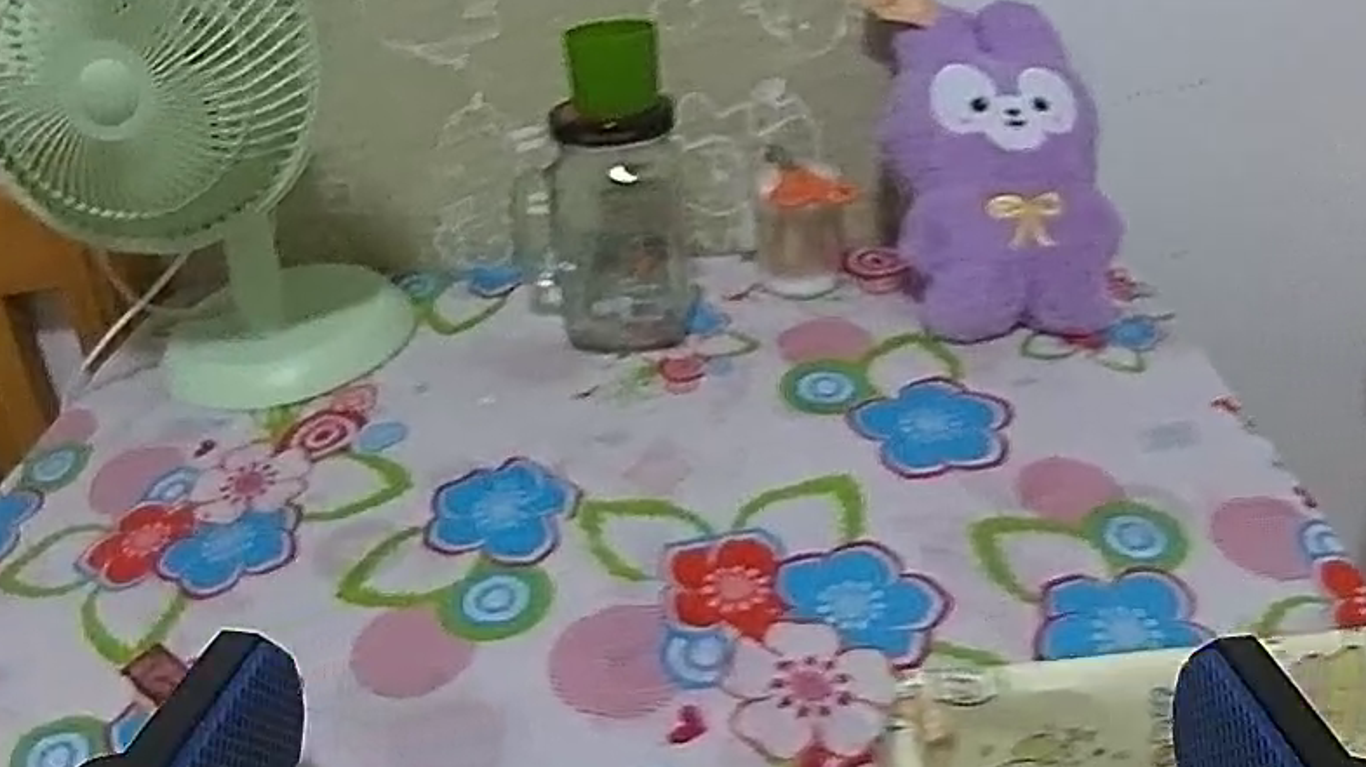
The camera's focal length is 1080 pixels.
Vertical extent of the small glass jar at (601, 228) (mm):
127
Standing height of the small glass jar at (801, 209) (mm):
80
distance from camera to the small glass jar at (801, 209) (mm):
639
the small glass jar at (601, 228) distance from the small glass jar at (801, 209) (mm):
124
